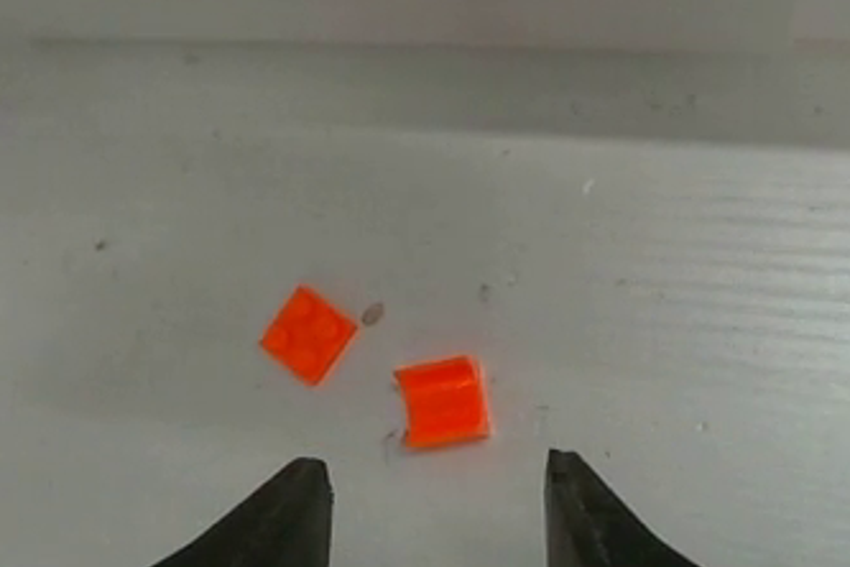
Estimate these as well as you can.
- Relative to the gripper, how far over to the left or right is the small orange lego located at (x=310, y=333)?
a) 1.2 inches to the left
b) 1.2 inches to the right
- a
- How far does the hand need to go straight ahead to be even with the small orange lego located at (x=310, y=333)?
a) 10.6 inches
b) 5.0 inches
c) 2.4 inches
d) 1.1 inches
- c
